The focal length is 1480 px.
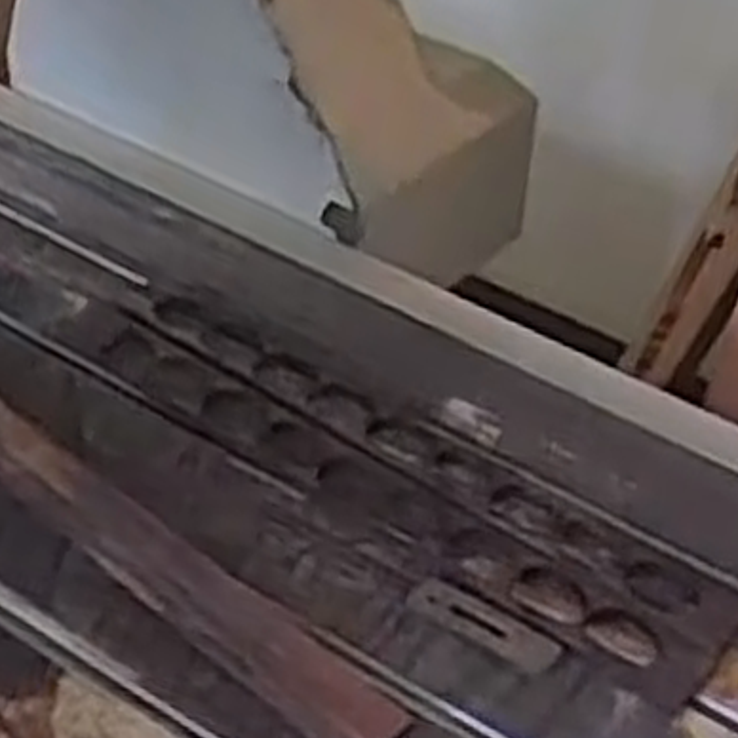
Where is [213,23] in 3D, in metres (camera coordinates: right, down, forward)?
(-0.118, -0.264, 1.181)

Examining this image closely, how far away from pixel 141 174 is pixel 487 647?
58.4cm

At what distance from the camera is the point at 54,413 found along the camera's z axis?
101.9 centimetres

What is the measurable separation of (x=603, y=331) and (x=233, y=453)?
128.1 centimetres

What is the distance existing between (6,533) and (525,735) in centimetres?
34.7

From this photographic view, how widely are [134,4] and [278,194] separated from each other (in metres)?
0.183

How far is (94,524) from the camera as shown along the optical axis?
0.926 meters

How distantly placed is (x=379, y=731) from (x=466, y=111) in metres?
0.661

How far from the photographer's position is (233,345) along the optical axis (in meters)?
1.081

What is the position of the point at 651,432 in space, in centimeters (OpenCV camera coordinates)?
(20.0, 4.5, 104.0)

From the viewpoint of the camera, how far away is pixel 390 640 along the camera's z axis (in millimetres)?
870

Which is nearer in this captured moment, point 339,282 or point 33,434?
point 33,434

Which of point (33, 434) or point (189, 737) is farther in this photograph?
point (33, 434)

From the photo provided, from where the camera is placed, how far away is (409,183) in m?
1.375

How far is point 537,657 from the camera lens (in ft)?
2.823

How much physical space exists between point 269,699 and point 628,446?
0.330 metres

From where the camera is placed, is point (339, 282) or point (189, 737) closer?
point (189, 737)

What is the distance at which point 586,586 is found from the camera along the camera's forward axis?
904 millimetres

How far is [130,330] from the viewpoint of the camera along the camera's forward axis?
1.099m

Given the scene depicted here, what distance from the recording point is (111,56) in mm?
1263

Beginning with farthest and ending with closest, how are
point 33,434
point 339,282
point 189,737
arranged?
point 339,282, point 33,434, point 189,737

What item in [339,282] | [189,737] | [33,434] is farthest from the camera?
[339,282]

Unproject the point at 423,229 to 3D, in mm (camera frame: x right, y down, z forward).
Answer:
(52, -131, 1427)
